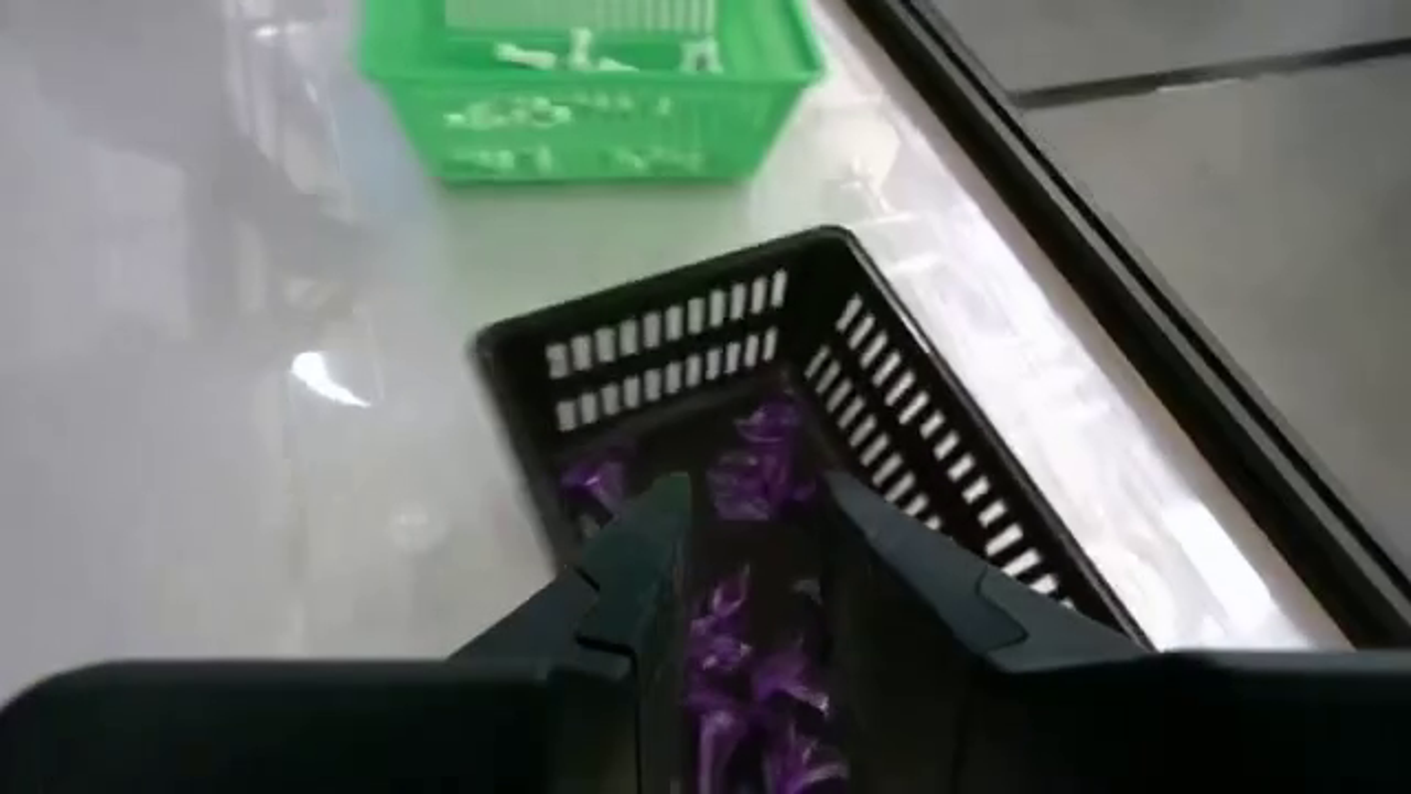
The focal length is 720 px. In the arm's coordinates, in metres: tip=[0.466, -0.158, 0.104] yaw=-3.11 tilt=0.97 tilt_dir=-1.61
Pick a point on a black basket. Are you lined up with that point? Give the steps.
Black basket: pixel (625, 367)
Going straight down, the gripper lands at: (702, 669)
Gap right in the image: about -0.026 m
Gap up in the image: about 0.075 m
Image right, in the arm's axes = (cos(yaw), sin(yaw)) = (cos(-3.11), sin(-3.11)) = (-1.000, -0.032)
Image up, in the arm's axes = (-sin(yaw), cos(yaw)) = (0.032, -1.000)
Move = gap right * image right + gap up * image up = -0.026 * (-1.000, -0.032) + 0.075 * (0.032, -1.000) = (0.028, -0.074) m
New position = tip + move = (0.466, -0.158) + (0.028, -0.074) = (0.494, -0.232) m
Distance to move = sqrt(0.028^2 + (-0.074)^2) = 0.079 m
Lined up (within 0.02 m)? 0.079 >= 0.02, so no
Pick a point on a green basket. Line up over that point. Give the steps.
Green basket: pixel (516, 120)
Going straight down, the gripper lands at: (702, 669)
Gap right in the image: about -0.069 m
Gap up in the image: about 0.167 m
Image right, in the arm's axes = (cos(yaw), sin(yaw)) = (cos(-3.11), sin(-3.11)) = (-1.000, -0.032)
Image up, in the arm's axes = (-sin(yaw), cos(yaw)) = (0.032, -1.000)
Move = gap right * image right + gap up * image up = -0.069 * (-1.000, -0.032) + 0.167 * (0.032, -1.000) = (0.074, -0.165) m
New position = tip + move = (0.466, -0.158) + (0.074, -0.165) = (0.540, -0.323) m
Distance to move = sqrt(0.074^2 + (-0.165)^2) = 0.181 m
Lined up to begin with (within 0.02 m)? 0.181 >= 0.02, so no
